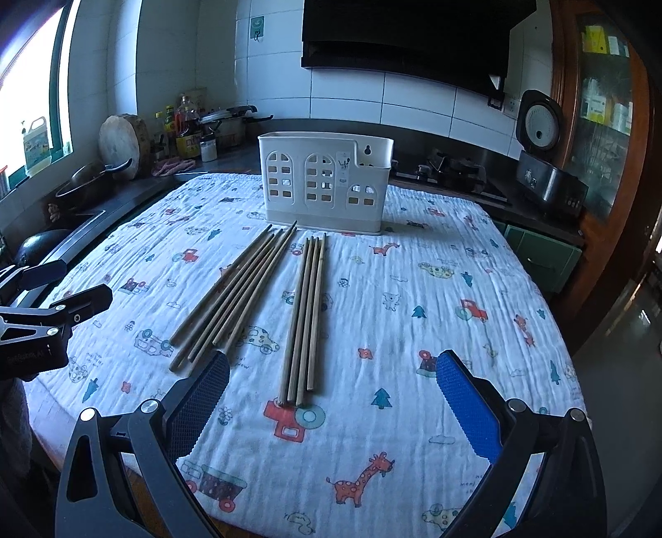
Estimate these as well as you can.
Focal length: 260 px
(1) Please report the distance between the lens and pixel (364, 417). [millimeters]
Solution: About 173 millimeters.
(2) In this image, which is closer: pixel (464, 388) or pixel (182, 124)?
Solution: Pixel (464, 388).
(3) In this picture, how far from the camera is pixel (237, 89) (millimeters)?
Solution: About 946 millimeters.
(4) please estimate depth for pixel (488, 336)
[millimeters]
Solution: About 235 millimeters.
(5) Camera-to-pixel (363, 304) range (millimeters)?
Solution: About 267 millimeters.
